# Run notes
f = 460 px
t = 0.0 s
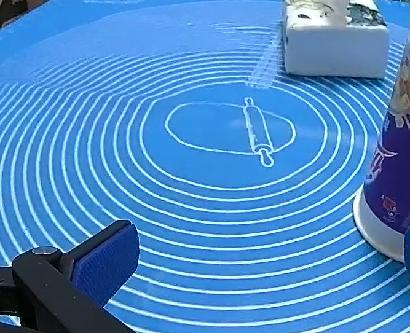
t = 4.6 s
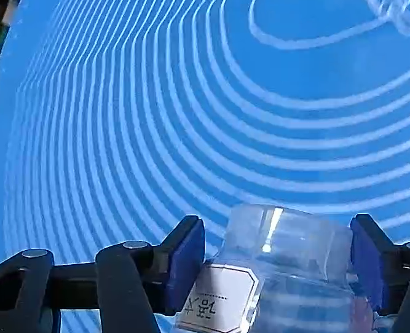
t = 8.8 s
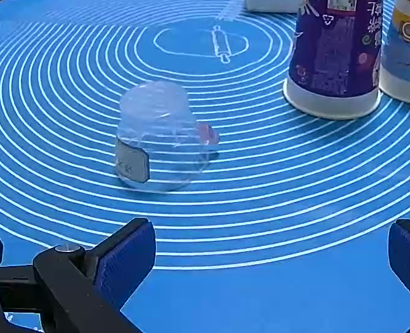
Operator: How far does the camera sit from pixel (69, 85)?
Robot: Roughly 15.4 inches from the viewpoint.
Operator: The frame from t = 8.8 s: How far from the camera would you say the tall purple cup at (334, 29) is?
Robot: Somewhere near 11.6 inches.
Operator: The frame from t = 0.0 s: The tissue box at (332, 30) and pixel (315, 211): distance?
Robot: 6.6 inches or so.
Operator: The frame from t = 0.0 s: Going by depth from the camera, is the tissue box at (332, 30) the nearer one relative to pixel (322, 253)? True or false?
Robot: False.
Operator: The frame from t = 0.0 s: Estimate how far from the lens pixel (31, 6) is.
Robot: Roughly 44.9 inches from the viewpoint.
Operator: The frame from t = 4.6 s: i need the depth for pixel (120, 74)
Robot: Roughly 11.4 inches from the viewpoint.
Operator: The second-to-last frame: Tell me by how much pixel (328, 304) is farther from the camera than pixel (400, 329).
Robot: Pixel (328, 304) is 2.2 inches farther back.
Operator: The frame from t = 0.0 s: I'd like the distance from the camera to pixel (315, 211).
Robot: It's about 10.4 inches away.
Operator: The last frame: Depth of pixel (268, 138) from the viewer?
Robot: It's about 12.5 inches away.
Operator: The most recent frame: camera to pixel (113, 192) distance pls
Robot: The camera is 11.3 inches from pixel (113, 192).
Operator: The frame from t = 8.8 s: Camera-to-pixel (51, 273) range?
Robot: Close to 3.5 inches.
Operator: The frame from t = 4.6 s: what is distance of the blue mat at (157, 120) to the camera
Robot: I'd estimate 10.1 inches.
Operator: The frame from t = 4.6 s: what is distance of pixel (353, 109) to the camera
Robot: Approximately 7.5 inches.
